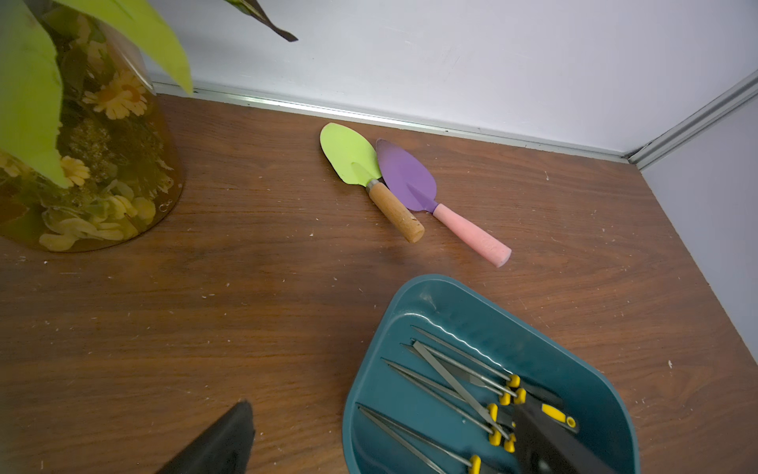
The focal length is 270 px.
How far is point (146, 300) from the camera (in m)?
0.22
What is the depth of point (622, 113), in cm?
47.8
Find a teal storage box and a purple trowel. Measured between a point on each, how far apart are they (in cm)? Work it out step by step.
Teal storage box: pixel (432, 303), depth: about 26.5 cm
Purple trowel: pixel (411, 183), depth: about 35.3 cm
Difference across the image: about 13.5 cm
Depth difference = 35.3 - 26.5 = 8.8 cm
Straight-line distance = sqrt(difference across the image^2 + depth difference^2) = sqrt(13.5^2 + 8.8^2) = 16.1 cm
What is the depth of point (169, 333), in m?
0.22
